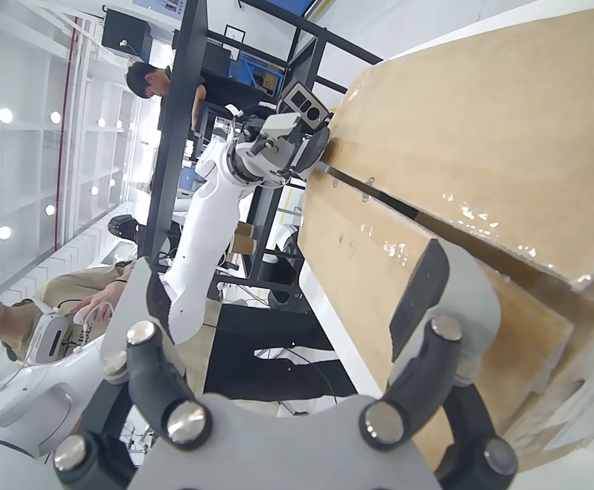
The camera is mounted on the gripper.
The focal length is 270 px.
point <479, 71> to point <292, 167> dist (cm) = 22.7
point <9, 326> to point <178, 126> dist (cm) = 84.1
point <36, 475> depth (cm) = 29.7
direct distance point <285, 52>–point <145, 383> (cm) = 416.2
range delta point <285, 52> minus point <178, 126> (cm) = 259.4
